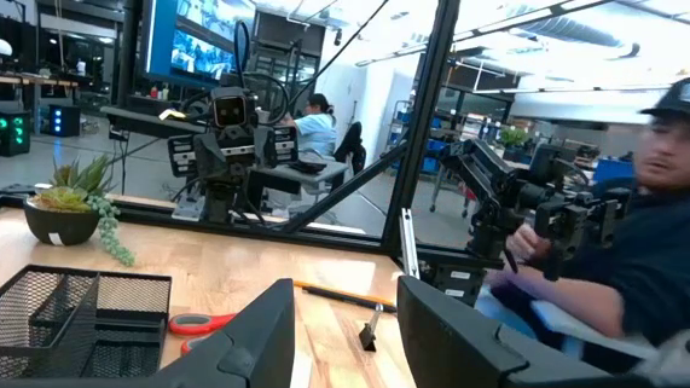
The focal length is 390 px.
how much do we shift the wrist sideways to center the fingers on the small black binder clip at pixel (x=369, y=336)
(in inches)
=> right: 2.5
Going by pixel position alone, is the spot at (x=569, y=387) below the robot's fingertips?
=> yes
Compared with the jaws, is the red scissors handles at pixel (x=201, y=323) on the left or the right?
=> left
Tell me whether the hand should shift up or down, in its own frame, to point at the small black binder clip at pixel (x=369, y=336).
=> down
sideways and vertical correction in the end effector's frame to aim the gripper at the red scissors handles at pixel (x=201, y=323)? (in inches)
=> left: 5.1 and down: 7.9
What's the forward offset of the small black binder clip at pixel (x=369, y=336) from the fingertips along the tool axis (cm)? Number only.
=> 29.3
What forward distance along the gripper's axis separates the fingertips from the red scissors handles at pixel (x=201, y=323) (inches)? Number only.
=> 11.0
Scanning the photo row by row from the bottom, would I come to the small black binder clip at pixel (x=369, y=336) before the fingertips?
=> yes
